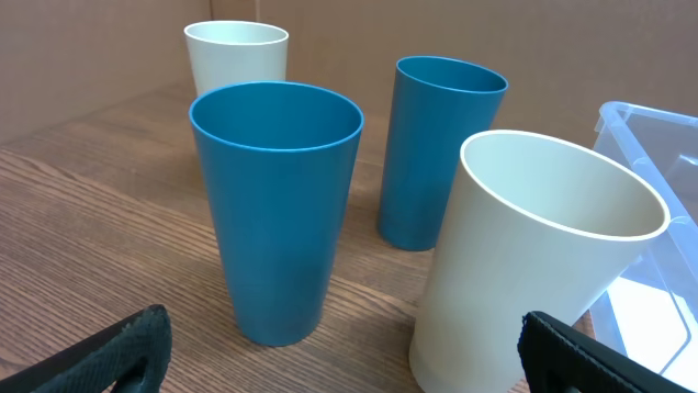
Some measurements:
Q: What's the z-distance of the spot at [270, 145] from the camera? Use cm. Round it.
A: around 24 cm
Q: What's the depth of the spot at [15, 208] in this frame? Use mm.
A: around 342 mm
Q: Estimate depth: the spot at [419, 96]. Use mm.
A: around 269 mm
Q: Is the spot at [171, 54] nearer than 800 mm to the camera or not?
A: yes
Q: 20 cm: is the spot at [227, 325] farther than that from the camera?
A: yes
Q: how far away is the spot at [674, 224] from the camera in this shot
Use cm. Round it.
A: around 20 cm
